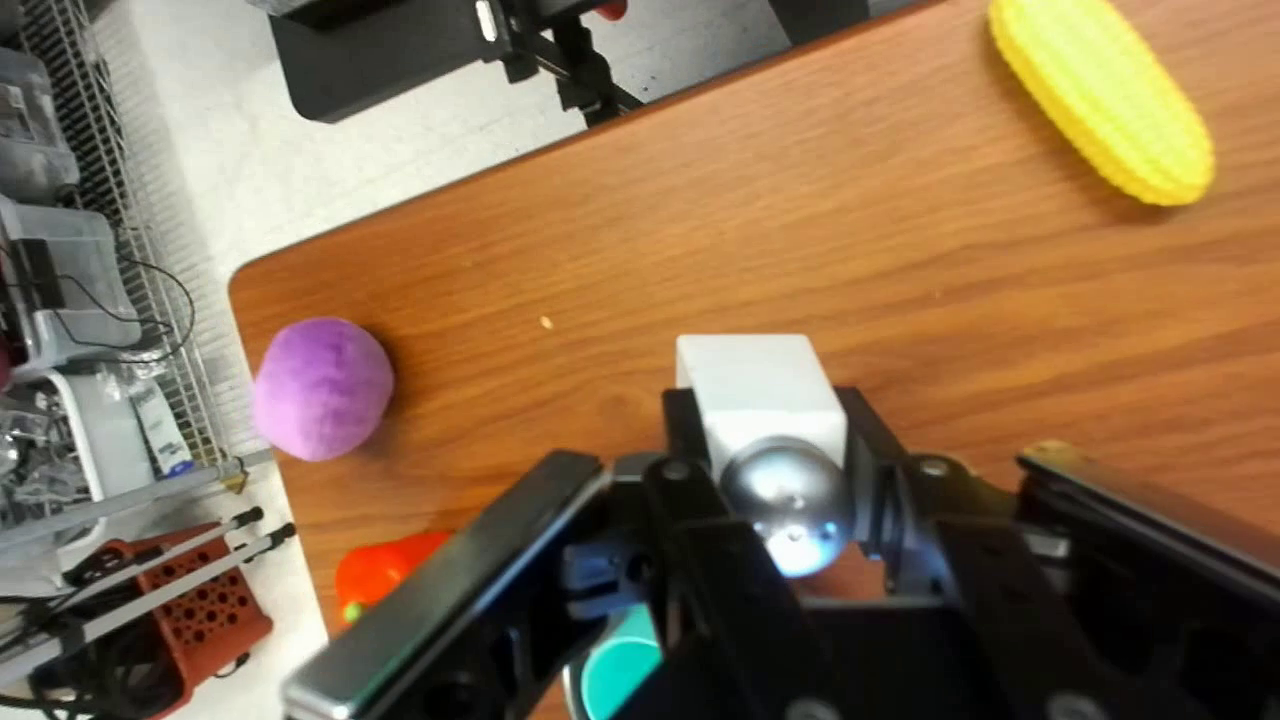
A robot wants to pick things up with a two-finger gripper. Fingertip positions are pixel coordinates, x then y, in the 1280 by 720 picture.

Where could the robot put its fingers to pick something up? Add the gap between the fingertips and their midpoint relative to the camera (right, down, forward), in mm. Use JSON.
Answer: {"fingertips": [[299, 303], [359, 471]], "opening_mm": 87, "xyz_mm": [-153, 12, 357]}

